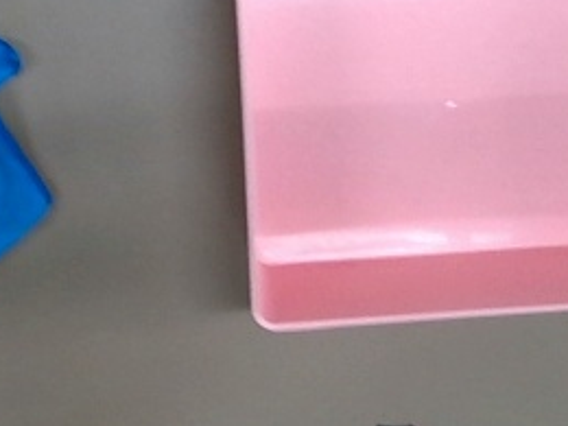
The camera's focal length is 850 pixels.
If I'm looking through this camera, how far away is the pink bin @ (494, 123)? ~25.0 inches
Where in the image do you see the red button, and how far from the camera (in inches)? not in frame
